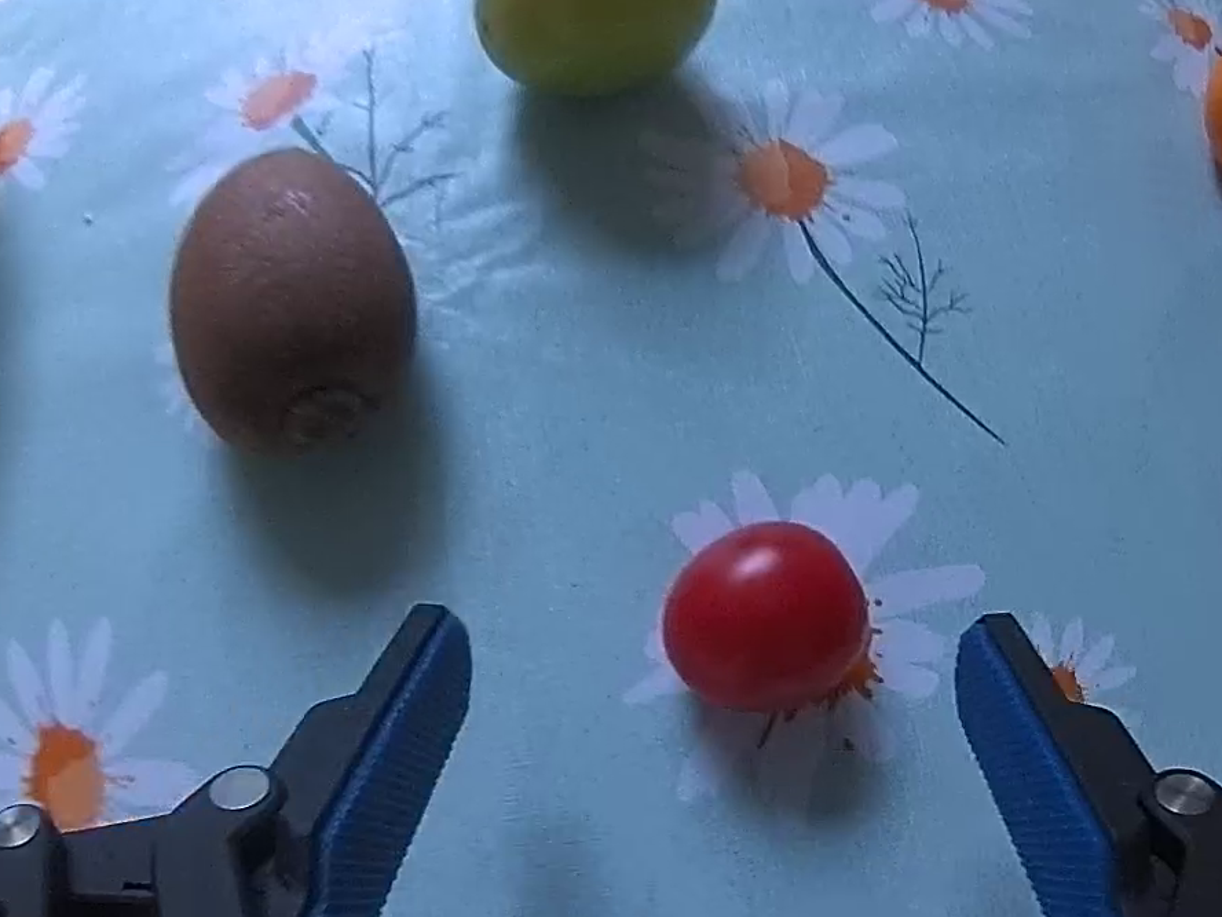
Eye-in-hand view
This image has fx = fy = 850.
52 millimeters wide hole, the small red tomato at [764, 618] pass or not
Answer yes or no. Yes.
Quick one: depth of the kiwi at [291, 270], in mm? 133 millimeters.
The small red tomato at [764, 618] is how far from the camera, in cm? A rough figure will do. 13 centimeters.
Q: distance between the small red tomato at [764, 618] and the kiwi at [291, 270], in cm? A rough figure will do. 10 centimeters.
